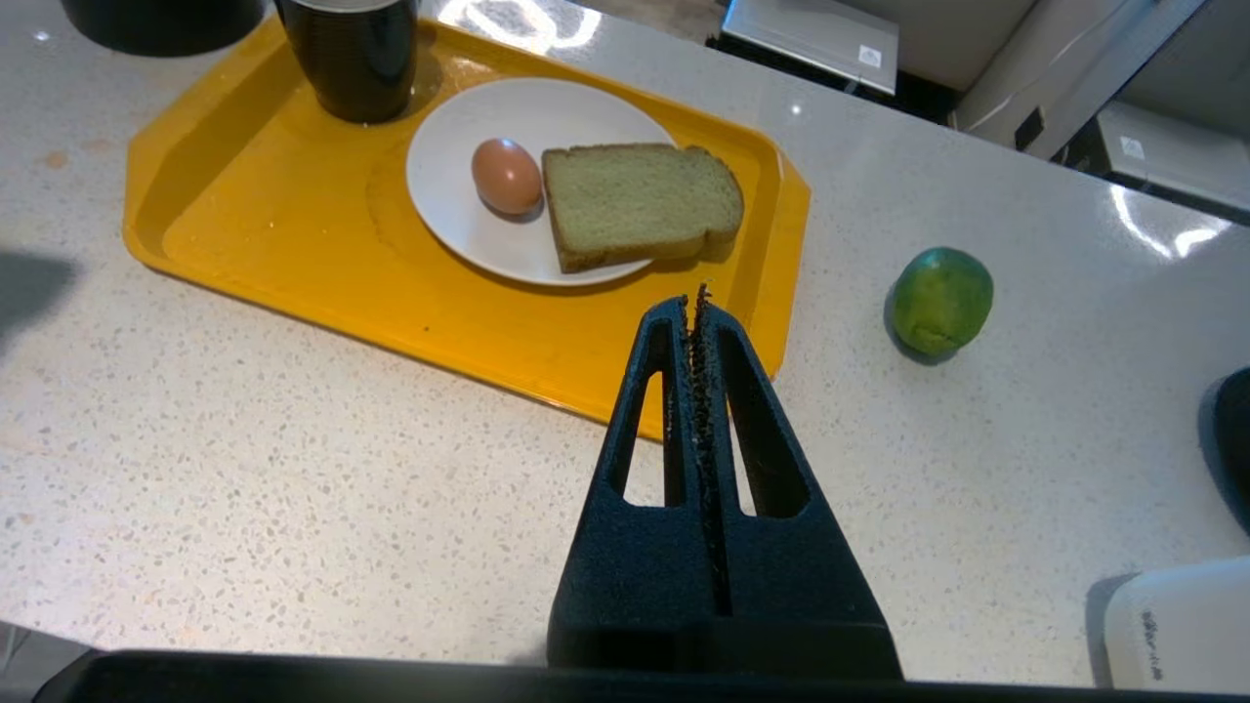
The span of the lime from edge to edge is 61 mm.
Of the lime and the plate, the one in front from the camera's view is the lime.
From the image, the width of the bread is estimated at 134 mm.
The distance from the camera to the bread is 429 mm.
